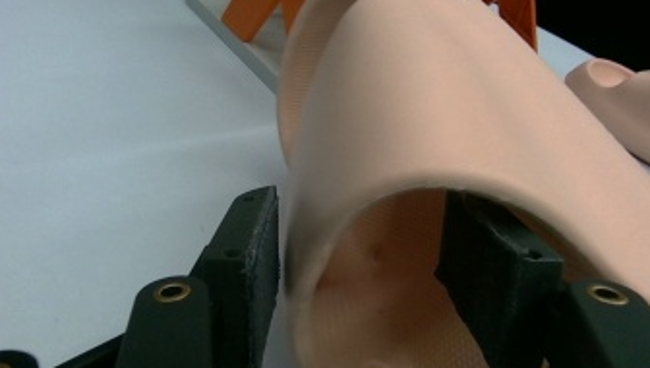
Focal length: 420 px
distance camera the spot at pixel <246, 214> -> about 90 millimetres
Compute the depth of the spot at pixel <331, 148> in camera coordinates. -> about 95 millimetres
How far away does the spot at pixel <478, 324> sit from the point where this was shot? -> about 83 millimetres
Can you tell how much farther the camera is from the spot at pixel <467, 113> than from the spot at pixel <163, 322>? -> about 28 millimetres
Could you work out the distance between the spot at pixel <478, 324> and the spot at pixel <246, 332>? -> about 45 millimetres
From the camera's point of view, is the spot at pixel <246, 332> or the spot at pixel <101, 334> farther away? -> the spot at pixel <101, 334>
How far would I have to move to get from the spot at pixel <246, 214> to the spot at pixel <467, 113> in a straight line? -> about 51 millimetres
